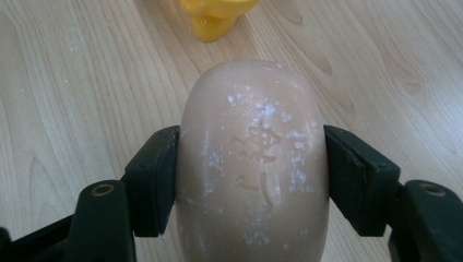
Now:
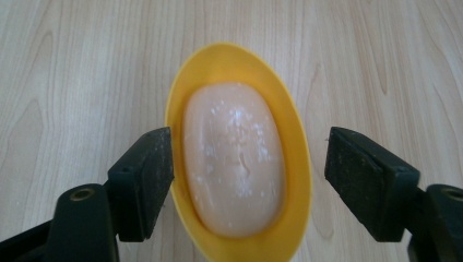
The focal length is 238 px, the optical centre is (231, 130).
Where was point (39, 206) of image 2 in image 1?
[44, 86]
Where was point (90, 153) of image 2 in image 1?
[70, 32]
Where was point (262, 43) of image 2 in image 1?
out of view
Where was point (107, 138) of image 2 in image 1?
[80, 16]
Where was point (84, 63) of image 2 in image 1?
out of view
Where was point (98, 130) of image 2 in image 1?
[69, 13]
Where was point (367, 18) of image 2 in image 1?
out of view
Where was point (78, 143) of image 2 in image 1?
[55, 28]
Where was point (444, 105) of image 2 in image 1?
out of view
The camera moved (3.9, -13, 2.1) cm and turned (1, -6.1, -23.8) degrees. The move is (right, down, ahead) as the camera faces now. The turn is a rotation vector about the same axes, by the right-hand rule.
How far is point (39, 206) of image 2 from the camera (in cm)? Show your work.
Match in image 1: (44, 86)
Lens distortion: small
With the camera's turn undone = (44, 86) rotated by (-1, 6.1, 23.8) degrees = (112, 31)
Shift in y = 31 - 206 = -175 px
Pixels from centre = 31 - 130 = -99 px
Depth = (focal length * move down - pixels from centre * move ahead) / shift = (238 * (-13) - (-99) * 2.1) / (-175) = (-3094 - (-207.9)) / (-175) = -2886.1 / (-175) = 16.5 cm
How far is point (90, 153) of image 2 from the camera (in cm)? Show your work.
Match in image 1: (70, 32)
Lens distortion: small
With the camera's turn undone = (70, 32) rotated by (-1, 6.1, 23.8) degrees = (153, -6)
Shift in y = -6 - 153 = -159 px
Pixels from centre = -6 - 130 = -136 px
Depth = (focal length * move down - pixels from centre * move ahead) / shift = (238 * (-13) - (-136) * 2.1) / (-159) = (-3094 - (-285.6)) / (-159) = -2808.4 / (-159) = 17.7 cm
